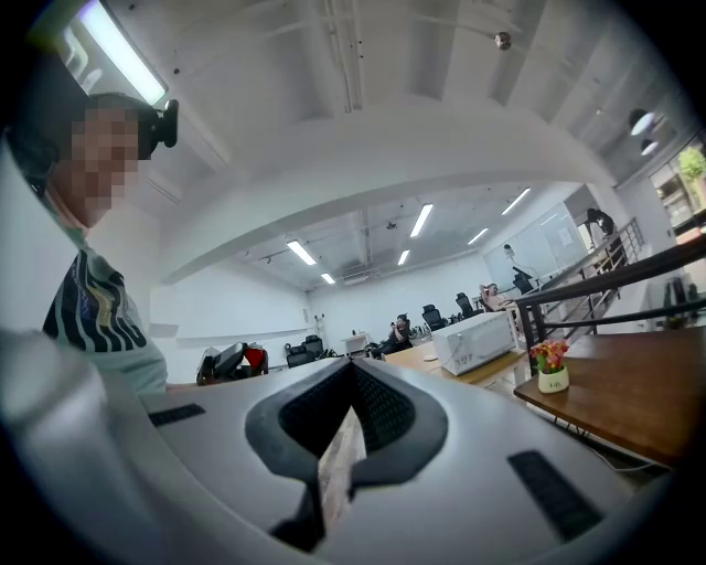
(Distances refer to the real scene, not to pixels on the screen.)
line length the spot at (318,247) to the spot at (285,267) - 1.21 m
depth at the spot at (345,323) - 6.16 m
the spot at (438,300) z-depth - 6.00 m
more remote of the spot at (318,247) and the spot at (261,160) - the spot at (318,247)
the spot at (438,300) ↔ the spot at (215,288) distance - 6.79 m
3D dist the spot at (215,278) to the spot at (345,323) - 4.59 m
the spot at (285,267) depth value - 4.77 m
